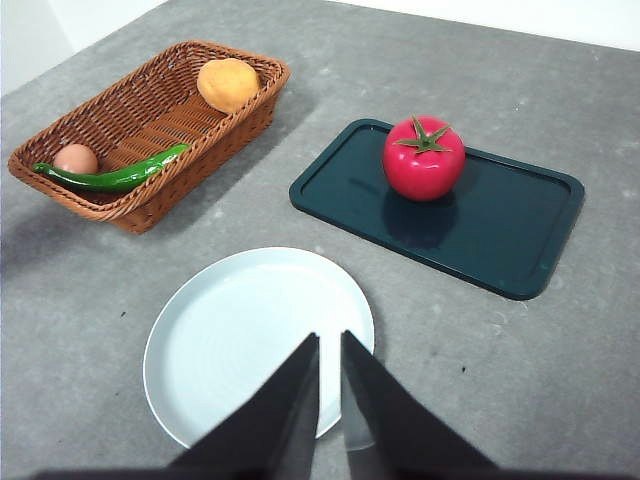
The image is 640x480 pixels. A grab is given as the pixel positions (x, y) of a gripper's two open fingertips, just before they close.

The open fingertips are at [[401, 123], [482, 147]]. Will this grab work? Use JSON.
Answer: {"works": false, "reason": "slips"}

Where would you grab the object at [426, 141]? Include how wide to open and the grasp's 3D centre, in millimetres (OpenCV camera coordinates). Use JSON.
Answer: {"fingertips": [[376, 160], [470, 164]], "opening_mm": 90, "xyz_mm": [93, -74, 441]}

